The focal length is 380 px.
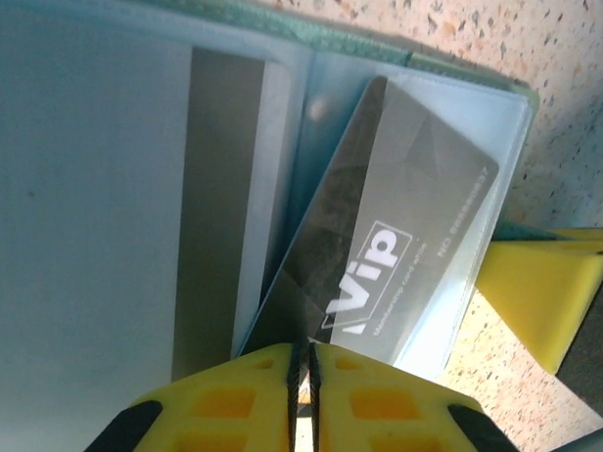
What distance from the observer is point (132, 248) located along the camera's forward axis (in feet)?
0.22

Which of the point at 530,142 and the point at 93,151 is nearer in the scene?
the point at 93,151

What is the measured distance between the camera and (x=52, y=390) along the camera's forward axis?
71 millimetres

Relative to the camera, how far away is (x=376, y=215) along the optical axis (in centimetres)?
9.0

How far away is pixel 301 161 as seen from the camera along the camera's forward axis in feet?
0.27

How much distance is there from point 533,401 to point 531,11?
7.86 inches

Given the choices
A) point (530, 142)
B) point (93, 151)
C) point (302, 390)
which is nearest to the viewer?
point (93, 151)

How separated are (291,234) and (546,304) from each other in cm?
7.5

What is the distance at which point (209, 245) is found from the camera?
0.07 m

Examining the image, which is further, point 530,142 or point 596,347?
point 530,142

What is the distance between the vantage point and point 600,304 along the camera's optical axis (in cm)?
9.5

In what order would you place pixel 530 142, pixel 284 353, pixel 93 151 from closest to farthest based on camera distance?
1. pixel 93 151
2. pixel 284 353
3. pixel 530 142

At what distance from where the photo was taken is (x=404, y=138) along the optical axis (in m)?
0.09

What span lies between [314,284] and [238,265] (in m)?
0.02

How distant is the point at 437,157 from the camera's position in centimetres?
9.3

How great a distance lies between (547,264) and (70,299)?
0.378 ft

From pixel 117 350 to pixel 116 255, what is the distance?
0.02 metres

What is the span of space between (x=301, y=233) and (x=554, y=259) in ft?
0.24

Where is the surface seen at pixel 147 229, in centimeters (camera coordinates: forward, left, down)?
(6.7, 2.7, 0.1)

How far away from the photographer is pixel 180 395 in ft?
0.21

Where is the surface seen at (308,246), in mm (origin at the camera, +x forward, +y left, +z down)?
(85, -2, 4)

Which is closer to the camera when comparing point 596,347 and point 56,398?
point 56,398

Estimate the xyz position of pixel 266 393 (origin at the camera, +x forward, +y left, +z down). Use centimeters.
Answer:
(6.6, 0.6, 2.9)
